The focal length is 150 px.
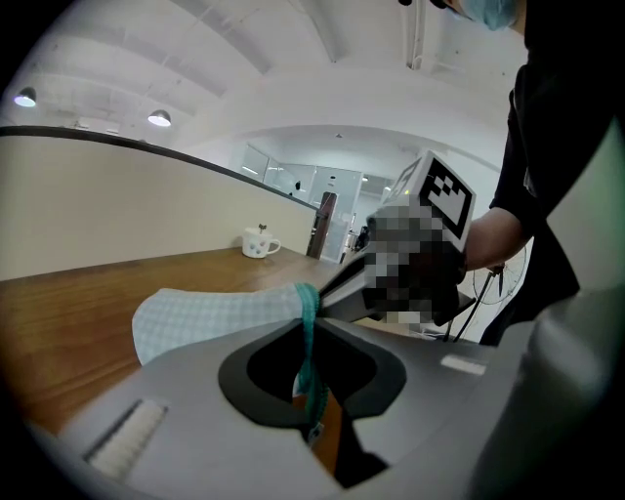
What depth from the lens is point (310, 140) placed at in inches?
144.01

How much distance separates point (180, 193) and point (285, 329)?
434 millimetres

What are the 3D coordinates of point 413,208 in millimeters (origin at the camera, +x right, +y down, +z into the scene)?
(74, -28, 91)

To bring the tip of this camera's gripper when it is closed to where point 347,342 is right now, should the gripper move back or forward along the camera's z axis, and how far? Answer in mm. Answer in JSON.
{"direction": "back", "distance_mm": 41}

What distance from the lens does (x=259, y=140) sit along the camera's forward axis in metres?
3.352

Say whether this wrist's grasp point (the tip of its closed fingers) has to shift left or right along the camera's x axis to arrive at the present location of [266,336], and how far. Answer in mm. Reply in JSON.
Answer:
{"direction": "left", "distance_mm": 33}

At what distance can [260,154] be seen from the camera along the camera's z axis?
3.688 m

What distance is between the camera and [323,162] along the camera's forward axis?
373.4cm

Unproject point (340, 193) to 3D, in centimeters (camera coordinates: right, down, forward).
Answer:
(79.9, -141.1, 364.3)

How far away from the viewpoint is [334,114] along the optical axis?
1.648 meters

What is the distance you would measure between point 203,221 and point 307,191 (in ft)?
12.778

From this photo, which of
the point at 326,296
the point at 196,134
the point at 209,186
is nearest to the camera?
the point at 326,296

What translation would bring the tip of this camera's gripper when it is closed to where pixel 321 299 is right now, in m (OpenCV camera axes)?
(0.003, -0.005, 0.023)

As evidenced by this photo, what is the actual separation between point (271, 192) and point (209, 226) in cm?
33.2

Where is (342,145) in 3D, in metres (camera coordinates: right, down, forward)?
(0.871, -2.745, 3.396)

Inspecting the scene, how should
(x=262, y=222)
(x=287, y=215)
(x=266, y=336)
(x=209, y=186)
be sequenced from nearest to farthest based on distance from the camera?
(x=266, y=336) < (x=209, y=186) < (x=262, y=222) < (x=287, y=215)

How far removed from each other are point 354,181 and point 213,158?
3.534 metres

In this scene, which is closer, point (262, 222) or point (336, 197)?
point (262, 222)

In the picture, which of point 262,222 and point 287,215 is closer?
point 262,222

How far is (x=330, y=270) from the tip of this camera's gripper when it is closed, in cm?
46.7

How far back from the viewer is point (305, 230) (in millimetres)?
1124

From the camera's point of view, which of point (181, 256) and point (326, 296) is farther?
point (181, 256)

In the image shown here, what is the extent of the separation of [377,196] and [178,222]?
420.4cm

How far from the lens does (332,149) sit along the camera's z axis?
3529 millimetres

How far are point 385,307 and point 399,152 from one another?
14.133 feet

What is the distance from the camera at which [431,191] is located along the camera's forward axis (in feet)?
0.290

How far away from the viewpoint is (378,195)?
3639 millimetres
